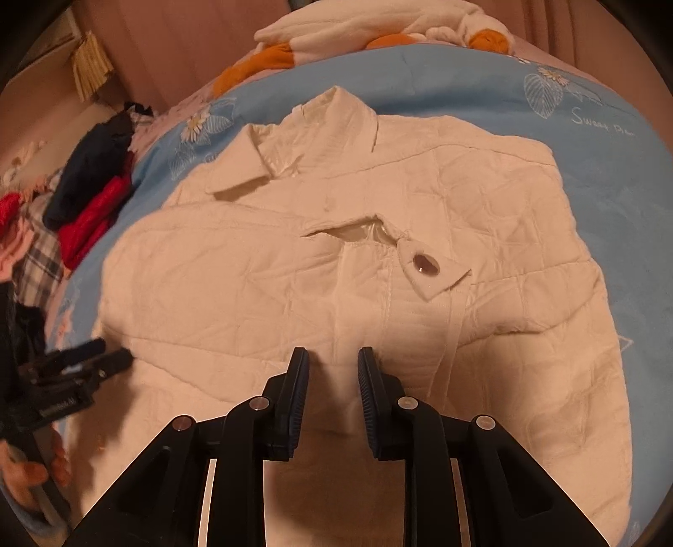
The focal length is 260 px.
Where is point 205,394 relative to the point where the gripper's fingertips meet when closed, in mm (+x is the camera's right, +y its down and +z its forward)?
(-78, 26, 2)

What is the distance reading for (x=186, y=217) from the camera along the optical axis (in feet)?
0.592

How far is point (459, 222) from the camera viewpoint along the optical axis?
132 mm

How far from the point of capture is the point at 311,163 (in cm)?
20.9

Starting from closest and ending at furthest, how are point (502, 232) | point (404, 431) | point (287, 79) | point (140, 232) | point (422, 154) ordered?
point (404, 431), point (502, 232), point (422, 154), point (140, 232), point (287, 79)

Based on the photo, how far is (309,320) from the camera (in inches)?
4.88

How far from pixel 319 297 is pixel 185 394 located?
0.108m

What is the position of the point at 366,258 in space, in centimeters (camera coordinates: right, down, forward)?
(1.5, -1.5, 12.7)

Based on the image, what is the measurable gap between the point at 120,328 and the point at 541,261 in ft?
0.976

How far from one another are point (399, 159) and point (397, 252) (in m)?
0.089

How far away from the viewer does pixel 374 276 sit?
0.400 feet

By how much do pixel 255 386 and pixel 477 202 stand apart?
15.4cm

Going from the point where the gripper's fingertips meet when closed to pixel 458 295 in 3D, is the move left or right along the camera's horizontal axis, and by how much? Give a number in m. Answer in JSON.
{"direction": "right", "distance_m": 0.054}

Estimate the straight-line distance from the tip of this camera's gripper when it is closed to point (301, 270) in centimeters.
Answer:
5.0

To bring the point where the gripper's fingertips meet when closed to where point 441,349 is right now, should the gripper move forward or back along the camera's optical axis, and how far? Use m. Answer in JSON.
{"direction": "back", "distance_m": 0.027}

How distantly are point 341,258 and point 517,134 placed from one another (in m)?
0.254

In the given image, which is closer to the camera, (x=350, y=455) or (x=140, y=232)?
(x=350, y=455)

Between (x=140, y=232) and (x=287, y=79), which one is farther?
(x=287, y=79)

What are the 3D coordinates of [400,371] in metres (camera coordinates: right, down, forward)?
(0.027, 0.034, 0.103)

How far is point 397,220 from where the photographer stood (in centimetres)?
14.5

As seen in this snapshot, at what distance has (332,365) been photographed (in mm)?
115

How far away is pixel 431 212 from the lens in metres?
0.142

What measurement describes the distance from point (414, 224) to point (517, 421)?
117 mm

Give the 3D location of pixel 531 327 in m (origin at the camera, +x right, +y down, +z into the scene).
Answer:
(0.093, 0.018, 0.098)

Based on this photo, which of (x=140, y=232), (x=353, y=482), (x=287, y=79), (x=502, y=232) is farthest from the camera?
(x=287, y=79)

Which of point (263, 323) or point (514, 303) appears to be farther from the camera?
point (263, 323)

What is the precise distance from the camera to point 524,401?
0.085 m
